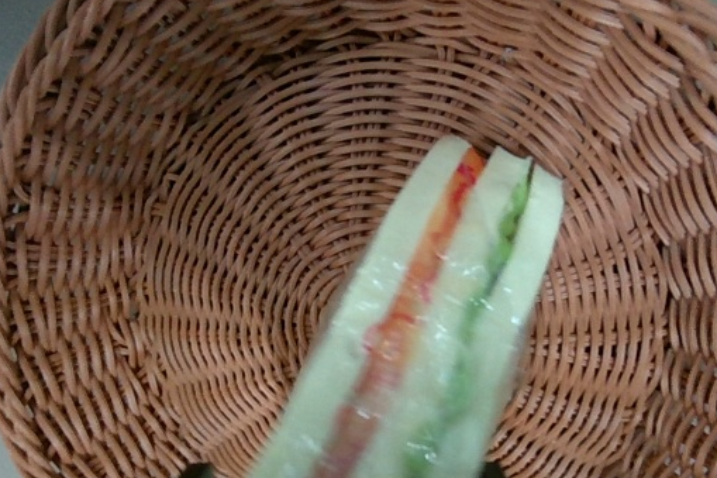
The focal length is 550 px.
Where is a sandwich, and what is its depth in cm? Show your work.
Position in the image: (426, 339)
Endpoints: (312, 351), (491, 433)
Span in pixels = √((491 − 312)² + (433 − 351)²) = 197 px
Physical span ≈ 6.5 cm
Distance = focal length × physical span ÷ span in pixels = 550 × 6.5 ÷ 197 = 18.1 cm
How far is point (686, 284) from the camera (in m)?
0.19
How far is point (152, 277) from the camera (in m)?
0.23
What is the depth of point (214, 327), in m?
0.23
